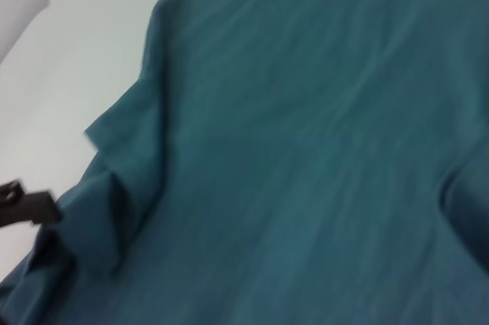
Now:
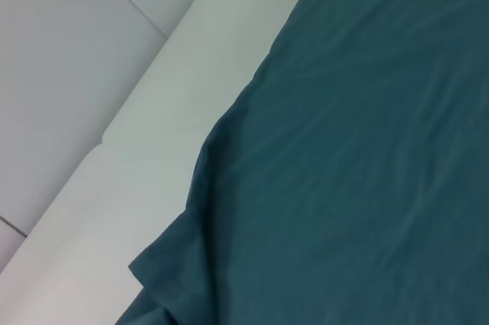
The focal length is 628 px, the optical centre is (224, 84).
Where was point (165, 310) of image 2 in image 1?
[112, 174]
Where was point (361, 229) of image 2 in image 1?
[312, 93]
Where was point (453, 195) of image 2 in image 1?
[406, 59]
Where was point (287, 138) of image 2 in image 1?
[242, 1]
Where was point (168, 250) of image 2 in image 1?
[118, 114]
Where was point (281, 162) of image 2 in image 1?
[235, 26]
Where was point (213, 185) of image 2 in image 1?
[165, 49]
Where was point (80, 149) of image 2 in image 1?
[28, 11]
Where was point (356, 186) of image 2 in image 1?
[309, 50]
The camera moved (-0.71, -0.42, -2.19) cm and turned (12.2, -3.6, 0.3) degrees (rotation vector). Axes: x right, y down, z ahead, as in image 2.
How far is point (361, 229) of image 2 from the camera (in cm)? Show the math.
In image 1: (312, 93)
Lens distortion: small
With the camera's turn undone = (312, 93) rotated by (-12.2, 3.6, -0.3) degrees = (356, 230)
Parallax in x = 356 - 361 = -5 px, too small to triangulate
Depth ≈ 41.4 cm
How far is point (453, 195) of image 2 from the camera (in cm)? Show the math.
In image 1: (406, 59)
Lens distortion: small
With the camera's turn undone = (406, 59) rotated by (-12.2, 3.6, -0.3) degrees = (453, 194)
Parallax in y = 194 - 195 = -1 px, too small to triangulate
Depth ≈ 37.9 cm
